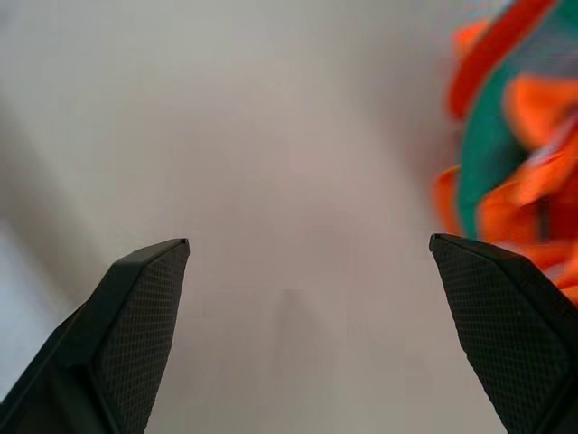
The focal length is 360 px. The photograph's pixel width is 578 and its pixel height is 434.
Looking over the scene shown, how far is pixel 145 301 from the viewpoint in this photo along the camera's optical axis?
0.232 feet

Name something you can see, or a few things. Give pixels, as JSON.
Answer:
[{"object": "backpack", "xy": [506, 154]}]

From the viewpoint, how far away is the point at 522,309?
65mm

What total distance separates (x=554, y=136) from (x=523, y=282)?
84 mm

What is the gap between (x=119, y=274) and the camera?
0.070m

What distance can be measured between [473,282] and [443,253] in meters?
0.017

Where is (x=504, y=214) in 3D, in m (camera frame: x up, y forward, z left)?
(0.001, 0.140, -0.087)

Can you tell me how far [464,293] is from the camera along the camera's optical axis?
8.5 centimetres

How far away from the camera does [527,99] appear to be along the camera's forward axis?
0.410 feet

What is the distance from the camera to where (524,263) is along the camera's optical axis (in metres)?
0.072

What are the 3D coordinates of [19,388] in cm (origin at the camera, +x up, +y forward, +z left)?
(-2.6, 5.3, 4.0)

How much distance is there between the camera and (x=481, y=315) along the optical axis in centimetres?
7.8

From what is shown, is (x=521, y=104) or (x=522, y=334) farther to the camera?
(x=521, y=104)

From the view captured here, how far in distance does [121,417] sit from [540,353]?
0.074m

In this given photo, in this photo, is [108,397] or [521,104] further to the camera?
[521,104]

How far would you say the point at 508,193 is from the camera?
137mm

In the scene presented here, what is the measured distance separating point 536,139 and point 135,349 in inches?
5.60

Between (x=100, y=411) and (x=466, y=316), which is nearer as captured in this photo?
(x=100, y=411)
